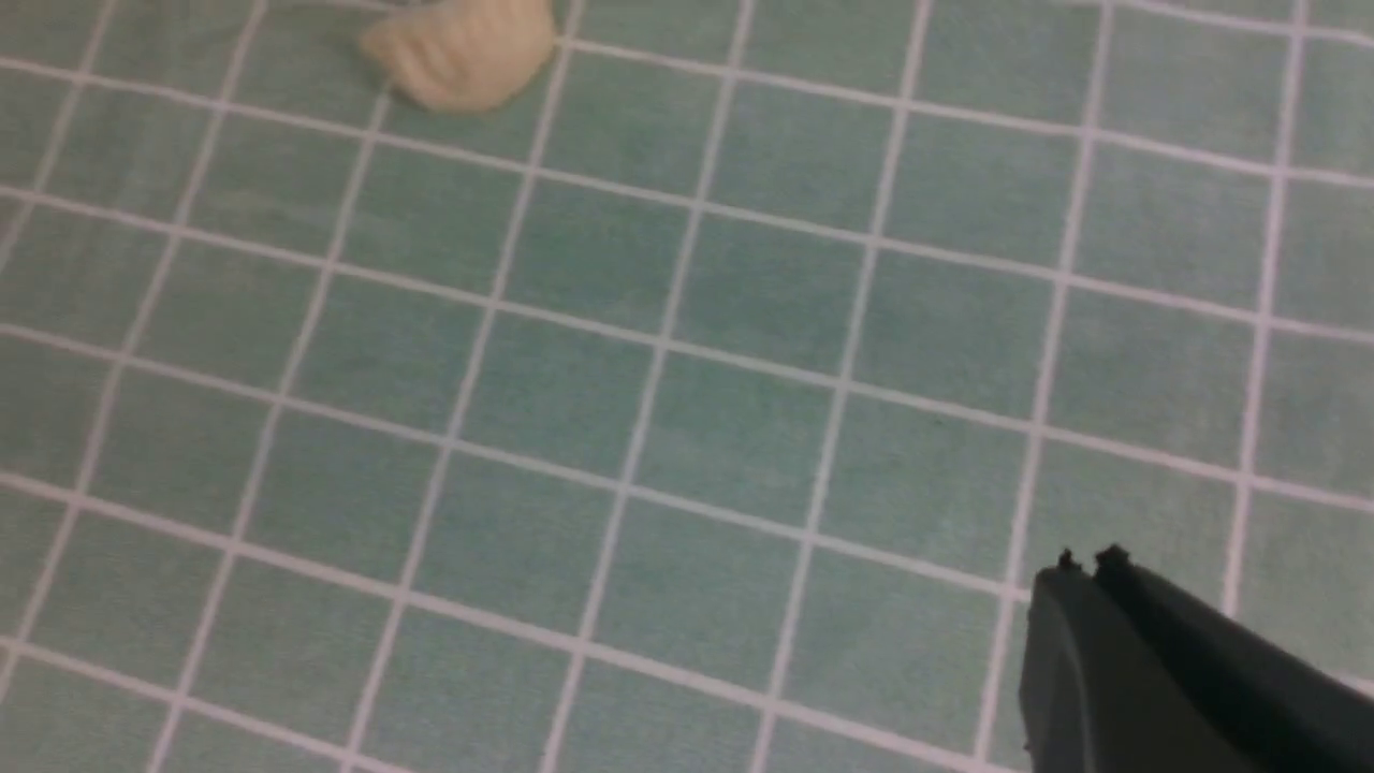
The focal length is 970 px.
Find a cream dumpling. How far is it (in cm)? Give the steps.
Location: (461, 48)
Endpoints: (366, 56), (552, 56)
Span in the image = 552 − 366 = 186 px
True span ≈ 5.1 cm
Distance = focal length × true span ÷ span in the image = 970 × 5.1 ÷ 186 = 26.6 cm
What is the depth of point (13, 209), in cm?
29.5
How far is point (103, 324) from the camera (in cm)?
28.2
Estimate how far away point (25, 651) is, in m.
0.262
